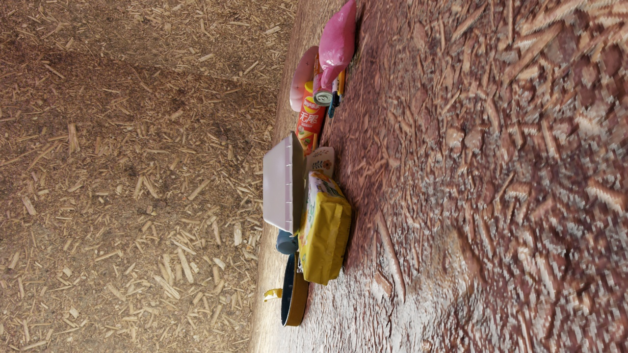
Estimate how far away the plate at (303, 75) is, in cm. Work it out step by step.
Edge pixels: (316, 45), (291, 108)
Physical size across the line of sight ≈ 19.1 cm
Size in pixels = √((316 - 291)² + (108 - 45)²) = 68 px
Focal length ≈ 450 px
Depth = focal length · physical size / size in pixels = 450 · 19.1 / 68 = 126.4 cm
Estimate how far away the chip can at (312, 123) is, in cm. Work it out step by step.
Edge pixels: (312, 81), (305, 155)
Physical size across the line of sight ≈ 20.7 cm
Size in pixels = √((312 - 305)² + (155 - 81)²) = 74 px
Depth = focal length · physical size / size in pixels = 450 · 20.7 / 74 = 125.9 cm
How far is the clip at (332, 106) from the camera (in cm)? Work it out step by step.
Edge pixels: (337, 95), (329, 118)
Physical size across the line of sight ≈ 6.0 cm
Size in pixels = √((337 - 329)² + (118 - 95)²) = 24 px
Depth = focal length · physical size / size in pixels = 450 · 6.0 / 24 = 112.5 cm
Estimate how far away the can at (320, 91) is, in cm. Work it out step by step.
Edge pixels: (317, 53), (317, 105)
Physical size across the line of sight ≈ 13.4 cm
Size in pixels = 105 - 53 = 52 px
Depth = focal length · physical size / size in pixels = 450 · 13.4 / 52 = 116.0 cm
